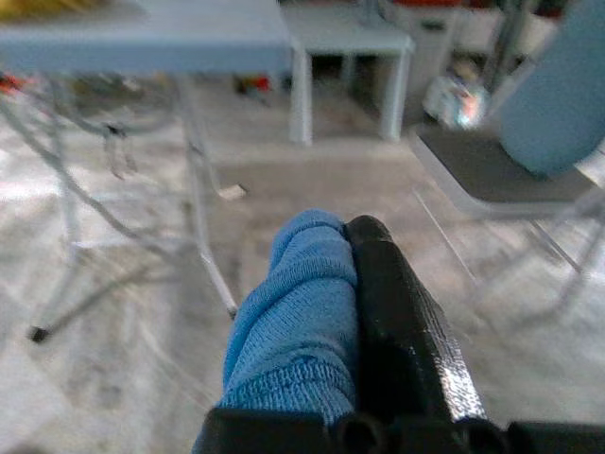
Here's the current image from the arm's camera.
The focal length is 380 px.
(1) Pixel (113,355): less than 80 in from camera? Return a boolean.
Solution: true
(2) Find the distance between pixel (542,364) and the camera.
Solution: I'd estimate 37.3 in.
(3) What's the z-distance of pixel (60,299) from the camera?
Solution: Pixel (60,299) sits about 41.1 in away.
